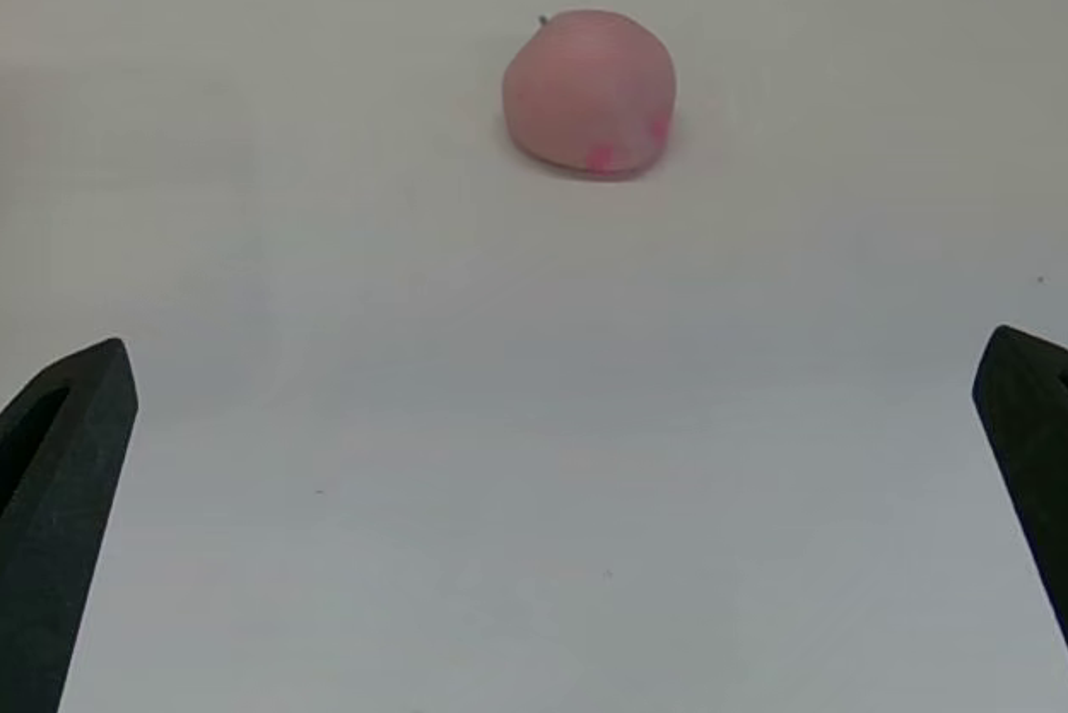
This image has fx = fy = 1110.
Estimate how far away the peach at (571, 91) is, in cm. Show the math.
Actual size: about 6.4 cm
Edge pixels: (502, 81), (673, 106)
Size in the image = sqrt((673 - 502)^2 + (106 - 81)^2) = 173 px
Depth = focal length * actual size / size in the image = 1110 * 6.4 / 173 = 41.1 cm
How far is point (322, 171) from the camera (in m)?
0.416
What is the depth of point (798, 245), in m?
0.386
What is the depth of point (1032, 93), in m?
0.453
